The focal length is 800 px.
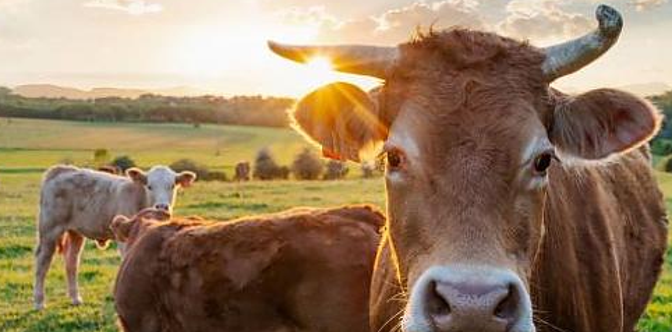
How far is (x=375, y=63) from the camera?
3.29 m

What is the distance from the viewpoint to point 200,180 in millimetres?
43082

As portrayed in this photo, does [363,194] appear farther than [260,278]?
Yes

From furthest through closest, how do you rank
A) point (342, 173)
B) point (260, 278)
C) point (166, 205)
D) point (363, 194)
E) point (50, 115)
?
1. point (50, 115)
2. point (342, 173)
3. point (363, 194)
4. point (166, 205)
5. point (260, 278)

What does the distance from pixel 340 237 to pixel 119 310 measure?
6.44ft

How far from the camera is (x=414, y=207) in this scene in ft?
9.39

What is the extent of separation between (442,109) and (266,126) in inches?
2754

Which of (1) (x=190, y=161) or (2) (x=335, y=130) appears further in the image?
(1) (x=190, y=161)

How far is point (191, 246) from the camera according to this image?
5.81m

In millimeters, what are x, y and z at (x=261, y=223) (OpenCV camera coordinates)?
(-519, 402, 5560)

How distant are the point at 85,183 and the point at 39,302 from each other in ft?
6.86

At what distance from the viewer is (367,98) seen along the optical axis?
345cm

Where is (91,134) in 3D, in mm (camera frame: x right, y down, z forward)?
(-19578, -2506, 64025)

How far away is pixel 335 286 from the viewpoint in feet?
16.6

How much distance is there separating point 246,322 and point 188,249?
76cm

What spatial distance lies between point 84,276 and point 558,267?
11.7m

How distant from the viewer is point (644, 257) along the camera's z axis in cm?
504

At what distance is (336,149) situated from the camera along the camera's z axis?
360 centimetres

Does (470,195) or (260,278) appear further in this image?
(260,278)

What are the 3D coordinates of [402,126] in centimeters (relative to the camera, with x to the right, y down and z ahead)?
(25, -15, 301)

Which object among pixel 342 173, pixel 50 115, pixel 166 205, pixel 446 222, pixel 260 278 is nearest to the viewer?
pixel 446 222

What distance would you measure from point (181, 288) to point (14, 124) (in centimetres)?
6786

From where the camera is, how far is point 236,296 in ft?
17.7
